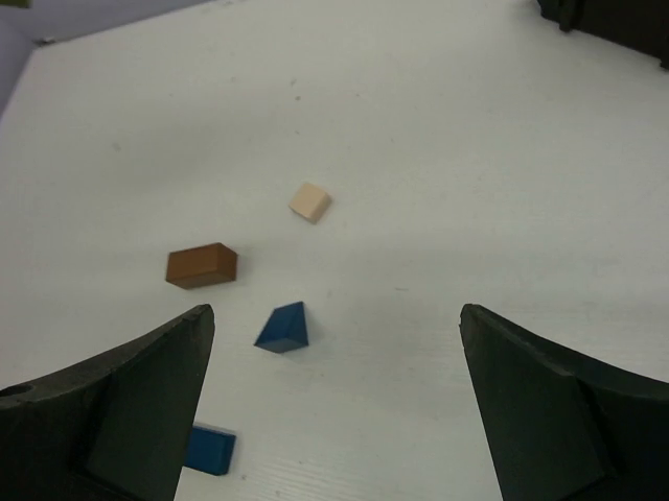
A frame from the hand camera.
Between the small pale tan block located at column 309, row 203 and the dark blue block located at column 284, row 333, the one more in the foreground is the dark blue block.
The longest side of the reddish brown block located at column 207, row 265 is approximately sixty-eight millimetres.
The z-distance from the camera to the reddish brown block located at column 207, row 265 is three hundred seventy-five millimetres.
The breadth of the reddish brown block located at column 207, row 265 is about thirty-six millimetres.
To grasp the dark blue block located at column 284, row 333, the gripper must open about thirty-five millimetres.
